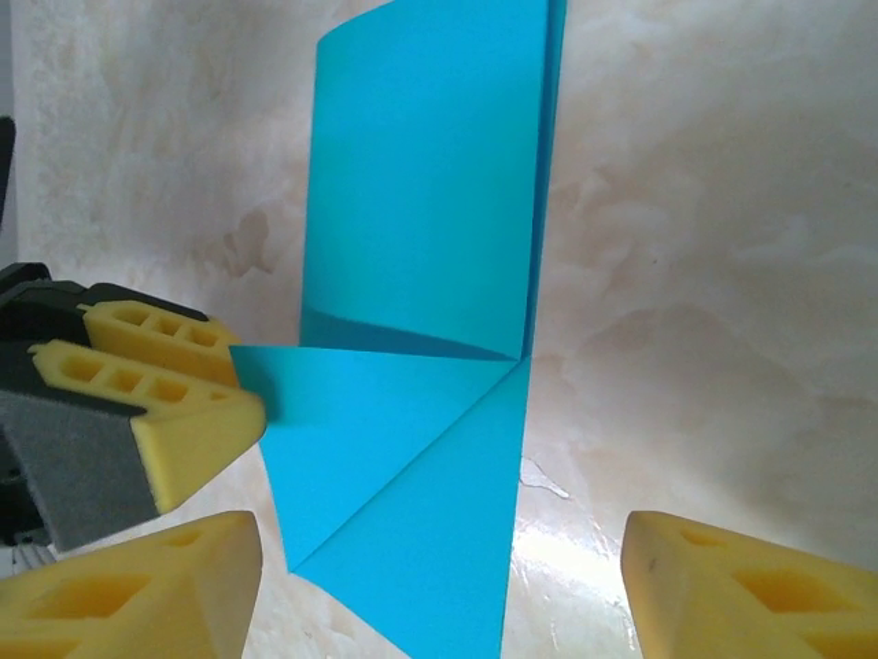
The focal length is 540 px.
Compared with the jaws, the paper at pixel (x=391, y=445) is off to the left.
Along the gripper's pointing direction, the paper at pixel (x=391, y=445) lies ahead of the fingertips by 6.7 centimeters.
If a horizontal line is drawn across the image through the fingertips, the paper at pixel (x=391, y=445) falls above it.
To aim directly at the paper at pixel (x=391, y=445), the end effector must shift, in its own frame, down.
